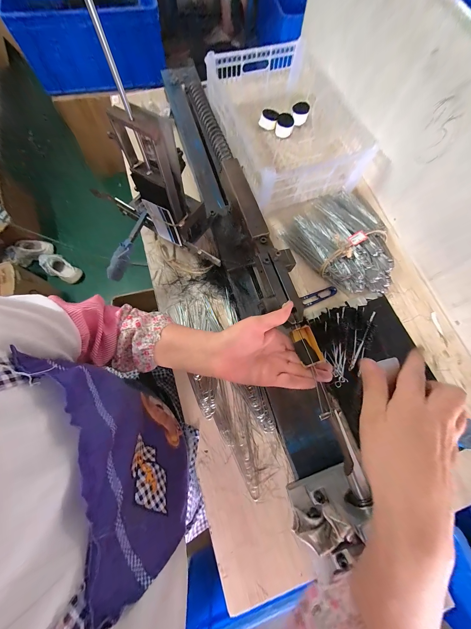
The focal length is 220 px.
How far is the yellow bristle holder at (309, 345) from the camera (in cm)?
29.4
